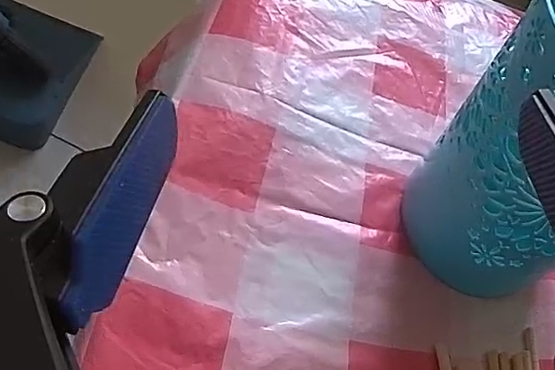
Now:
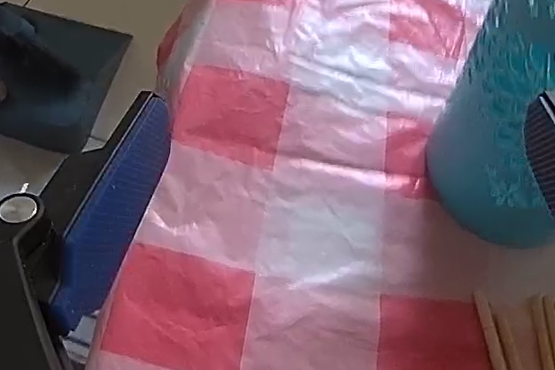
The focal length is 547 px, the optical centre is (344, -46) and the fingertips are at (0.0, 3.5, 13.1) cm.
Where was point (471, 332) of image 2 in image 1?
out of view
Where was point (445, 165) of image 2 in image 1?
[422, 222]
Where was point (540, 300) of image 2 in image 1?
[496, 356]
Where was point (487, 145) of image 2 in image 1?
[472, 212]
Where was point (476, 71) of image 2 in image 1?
[467, 142]
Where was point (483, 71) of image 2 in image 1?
[475, 145]
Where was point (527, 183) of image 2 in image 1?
[501, 248]
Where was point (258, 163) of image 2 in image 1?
[240, 206]
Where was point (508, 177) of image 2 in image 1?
[490, 242]
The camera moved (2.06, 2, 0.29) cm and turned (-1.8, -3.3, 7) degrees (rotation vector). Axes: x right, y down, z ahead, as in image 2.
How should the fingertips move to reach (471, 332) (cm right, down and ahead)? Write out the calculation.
In image 1: out of view, so can't triangulate
Depth by eye: about 20.4 cm
Right of the camera: about 5.9 cm
Down from the camera: about 17.5 cm
Offset = (right, down, depth) - fingertips = (5.9, 17.5, 20.4) - (0.0, 3.5, 13.1) = (5.9, 14.0, 7.3) cm
Would closing now pinch that exact spot? no
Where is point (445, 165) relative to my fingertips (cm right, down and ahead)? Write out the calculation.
In image 1: (422, 222)
Lens distortion: too large to triangulate
Depth by eye: about 25.8 cm
Right of the camera: about 5.1 cm
Down from the camera: about 10.7 cm
Offset = (right, down, depth) - fingertips = (5.1, 10.7, 25.8) - (0.0, 3.5, 13.1) = (5.1, 7.2, 12.7) cm
Would closing now pinch that exact spot? no
